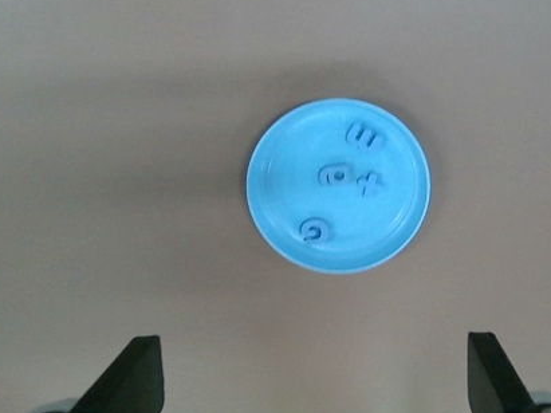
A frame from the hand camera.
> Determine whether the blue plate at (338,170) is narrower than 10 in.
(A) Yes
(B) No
(A) Yes
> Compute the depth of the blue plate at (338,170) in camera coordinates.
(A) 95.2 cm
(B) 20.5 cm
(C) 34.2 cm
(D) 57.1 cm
(D) 57.1 cm
